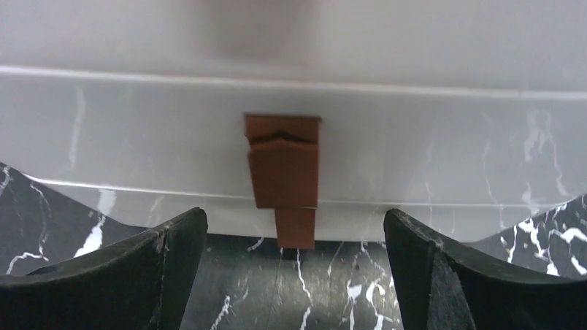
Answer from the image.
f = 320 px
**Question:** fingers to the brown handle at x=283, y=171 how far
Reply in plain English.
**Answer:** My estimate: 5.4 cm.

